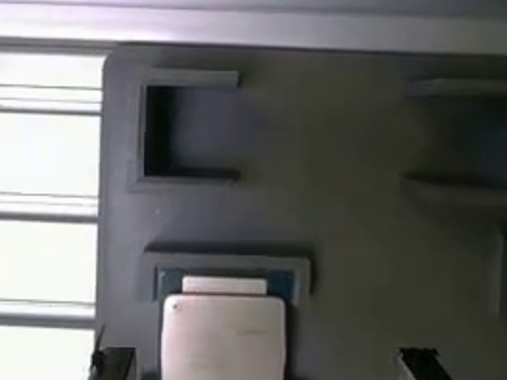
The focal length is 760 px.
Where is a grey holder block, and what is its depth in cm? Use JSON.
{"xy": [484, 123], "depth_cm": 26.6}
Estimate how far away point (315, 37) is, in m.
0.272
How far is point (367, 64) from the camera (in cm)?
26.9
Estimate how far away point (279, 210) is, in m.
0.270
